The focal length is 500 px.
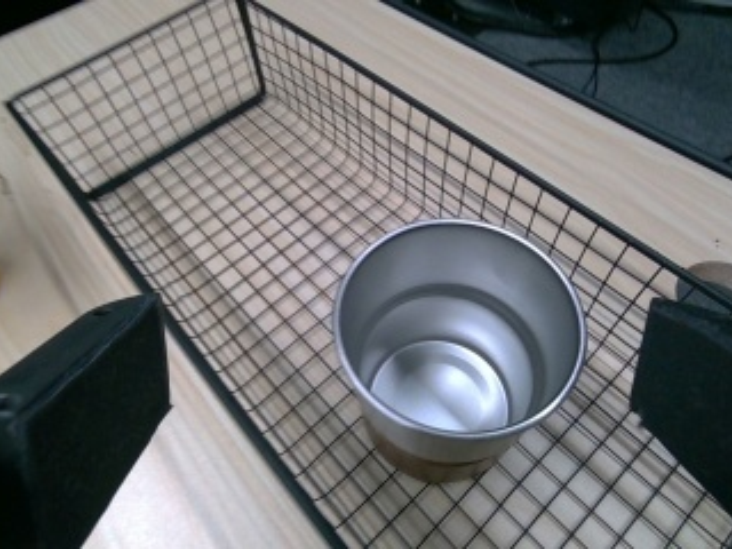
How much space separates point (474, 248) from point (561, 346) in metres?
0.045

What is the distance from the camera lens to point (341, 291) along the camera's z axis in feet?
0.538

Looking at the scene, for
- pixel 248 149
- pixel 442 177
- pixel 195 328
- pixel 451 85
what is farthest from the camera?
pixel 451 85

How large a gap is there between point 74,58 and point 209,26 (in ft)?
0.380

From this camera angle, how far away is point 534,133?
32.8cm

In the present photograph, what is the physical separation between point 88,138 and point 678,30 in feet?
5.658

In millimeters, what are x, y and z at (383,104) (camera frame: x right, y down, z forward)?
(12, -120, 350)

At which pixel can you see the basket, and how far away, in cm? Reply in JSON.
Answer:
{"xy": [243, 207], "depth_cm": 30.4}

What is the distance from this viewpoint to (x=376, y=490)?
0.684 feet

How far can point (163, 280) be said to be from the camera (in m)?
0.277

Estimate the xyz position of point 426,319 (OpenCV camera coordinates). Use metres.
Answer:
(0.027, 0.020, 0.222)

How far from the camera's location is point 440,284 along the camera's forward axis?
20.5 centimetres

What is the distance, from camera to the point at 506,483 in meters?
0.210

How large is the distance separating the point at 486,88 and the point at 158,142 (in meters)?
0.233

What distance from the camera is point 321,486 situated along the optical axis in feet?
0.699

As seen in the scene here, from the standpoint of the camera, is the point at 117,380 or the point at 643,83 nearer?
the point at 117,380

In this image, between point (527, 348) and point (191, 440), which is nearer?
point (527, 348)

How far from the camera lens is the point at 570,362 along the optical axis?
0.503ft
